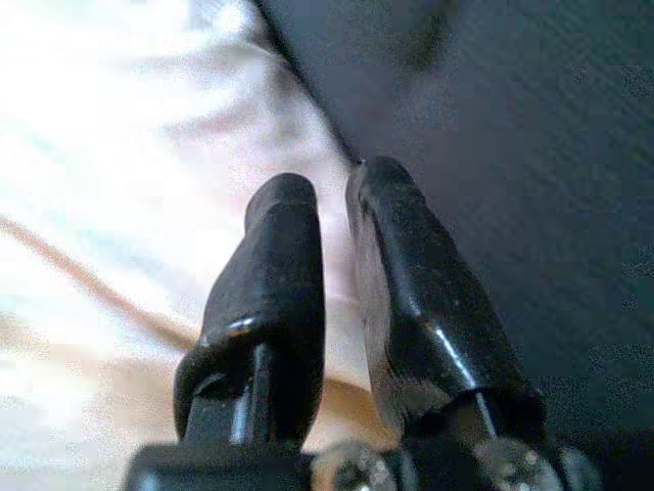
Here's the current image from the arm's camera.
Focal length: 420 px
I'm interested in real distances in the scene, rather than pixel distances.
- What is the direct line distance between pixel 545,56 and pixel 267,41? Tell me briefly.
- Roughly 21.7 cm.
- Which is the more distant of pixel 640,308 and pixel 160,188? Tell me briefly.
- It's pixel 160,188.
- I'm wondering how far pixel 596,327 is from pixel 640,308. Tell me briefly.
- 1.8 cm
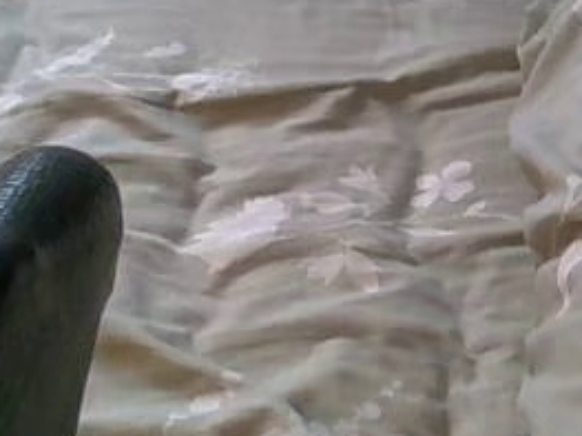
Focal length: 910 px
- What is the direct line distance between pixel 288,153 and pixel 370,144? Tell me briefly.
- Roughly 5.7 cm.
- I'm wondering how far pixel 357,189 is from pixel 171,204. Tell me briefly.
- 12.1 cm
